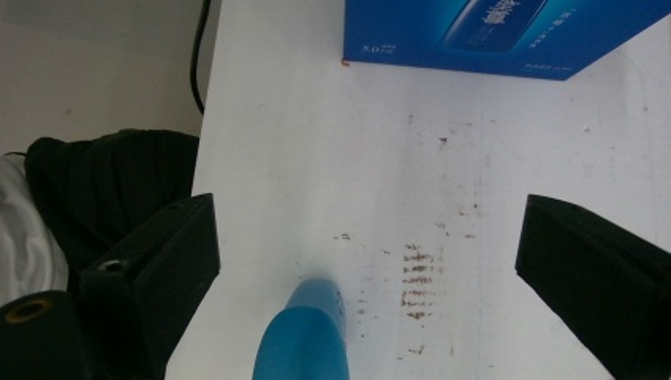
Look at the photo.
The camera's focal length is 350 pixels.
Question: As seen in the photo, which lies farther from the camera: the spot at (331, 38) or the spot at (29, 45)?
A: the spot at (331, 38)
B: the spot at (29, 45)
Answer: B

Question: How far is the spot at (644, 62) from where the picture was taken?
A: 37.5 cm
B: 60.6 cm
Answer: A

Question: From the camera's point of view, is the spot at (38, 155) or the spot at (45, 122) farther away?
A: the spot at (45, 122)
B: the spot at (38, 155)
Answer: A

